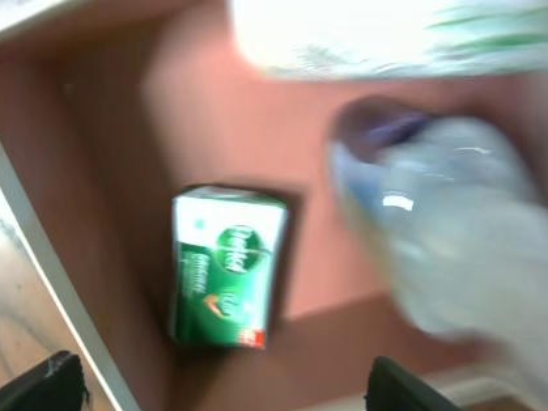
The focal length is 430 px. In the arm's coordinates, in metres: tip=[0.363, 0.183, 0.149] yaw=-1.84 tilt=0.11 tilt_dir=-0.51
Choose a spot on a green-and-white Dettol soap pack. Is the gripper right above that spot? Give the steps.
Green-and-white Dettol soap pack: pixel (230, 220)
Spot straight below the gripper: (214, 220)
Gap right in the image ~ 0.008 m
Gap up in the image ~ 0.000 m
Image right, in the arm's axes = (cos(yaw), sin(yaw)) = (cos(-1.84), sin(-1.84)) = (-0.266, -0.964)
Image up, in the arm's axes = (-sin(yaw), cos(yaw)) = (0.964, -0.266)
Move = gap right * image right + gap up * image up = 0.008 * (-0.266, -0.964) + 0.000 * (0.964, -0.266) = (-0.002, -0.008) m
New position = tip + move = (0.363, 0.183) + (-0.002, -0.008) = (0.361, 0.175) m
Distance to move = sqrt((-0.002)**2 + (-0.008)**2) = 0.008 m
Lined up (within 0.02 m)? 0.008 < 0.02, so yes
